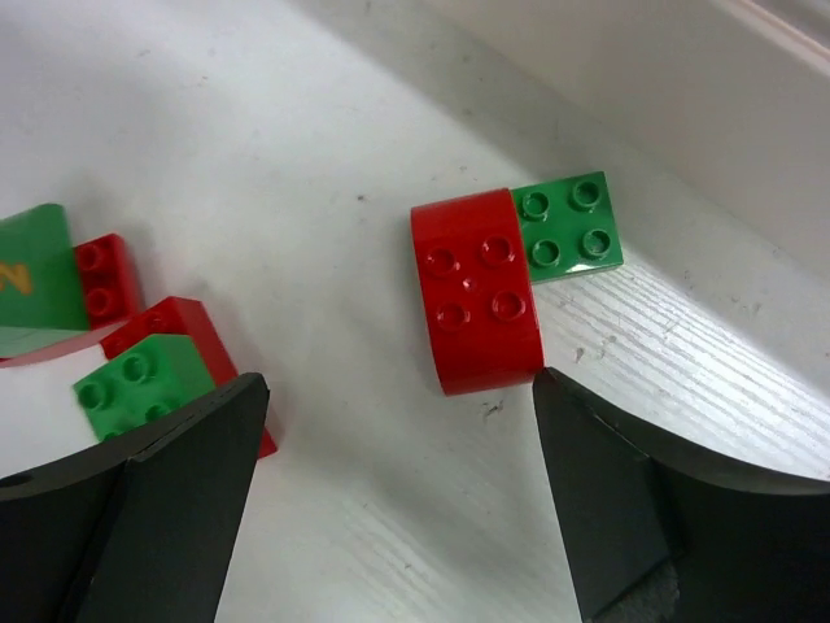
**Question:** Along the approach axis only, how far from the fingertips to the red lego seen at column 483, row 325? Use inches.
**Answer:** 0.4 inches

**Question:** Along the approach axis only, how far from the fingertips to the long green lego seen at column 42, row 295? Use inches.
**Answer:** 1.1 inches

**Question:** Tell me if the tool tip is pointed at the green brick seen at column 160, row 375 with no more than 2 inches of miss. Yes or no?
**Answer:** no

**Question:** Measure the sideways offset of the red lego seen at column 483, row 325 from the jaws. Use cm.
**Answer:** 2.4 centimetres right

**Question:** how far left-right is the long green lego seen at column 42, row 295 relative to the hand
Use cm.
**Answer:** 11.4 centimetres left

